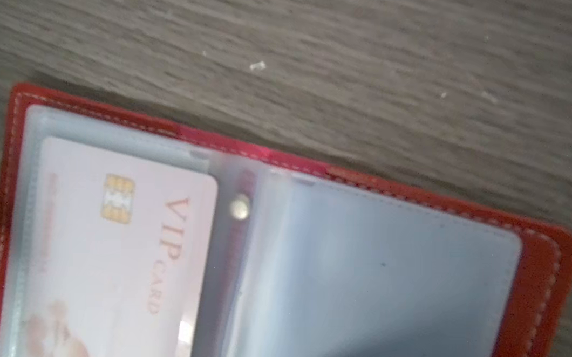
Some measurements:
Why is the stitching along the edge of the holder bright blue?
The stitching isn't bright blue; it is a light, pale color.
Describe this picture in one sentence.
An open red card holder with clear plastic sleeves lies on a grayish-brown wood-grain surface, with a pale VIP card in its left sleeve.
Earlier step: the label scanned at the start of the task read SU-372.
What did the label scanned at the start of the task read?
SU-372
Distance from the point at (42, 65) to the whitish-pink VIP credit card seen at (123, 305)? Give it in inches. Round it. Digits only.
3
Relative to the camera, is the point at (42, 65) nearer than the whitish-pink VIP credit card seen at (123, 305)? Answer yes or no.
no
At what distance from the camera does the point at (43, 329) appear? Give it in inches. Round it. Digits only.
4
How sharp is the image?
Slightly blurry
